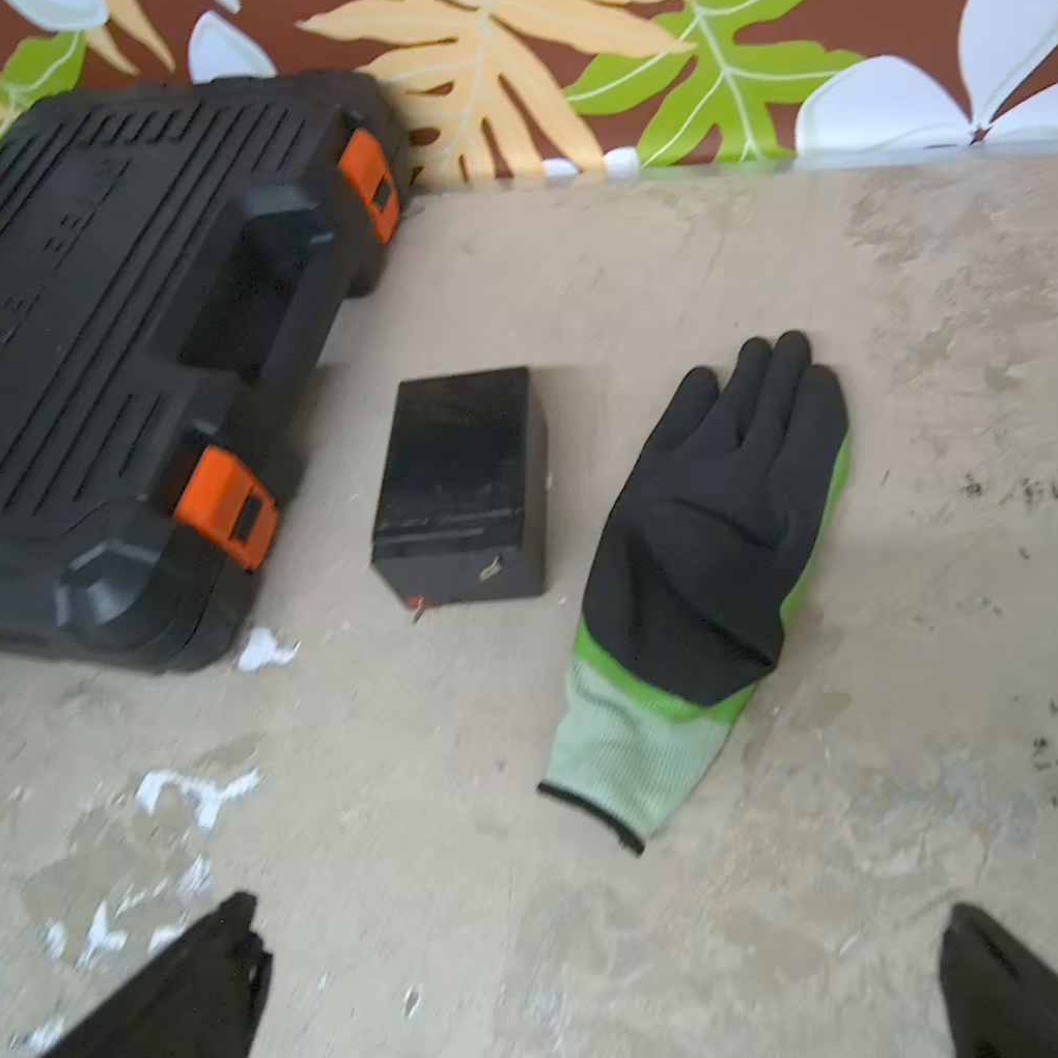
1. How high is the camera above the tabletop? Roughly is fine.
12 in.
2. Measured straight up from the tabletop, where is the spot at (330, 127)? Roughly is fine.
3 in.
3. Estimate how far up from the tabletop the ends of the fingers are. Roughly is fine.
8 in.
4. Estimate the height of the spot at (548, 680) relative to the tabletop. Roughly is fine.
0 in.
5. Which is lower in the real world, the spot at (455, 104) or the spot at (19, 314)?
The spot at (455, 104).
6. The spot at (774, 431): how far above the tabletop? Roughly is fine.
1 in.
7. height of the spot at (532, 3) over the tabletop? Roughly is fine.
3 in.
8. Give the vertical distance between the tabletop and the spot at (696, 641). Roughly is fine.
1 in.
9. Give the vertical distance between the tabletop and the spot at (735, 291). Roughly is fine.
0 in.
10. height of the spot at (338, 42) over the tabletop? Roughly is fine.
3 in.
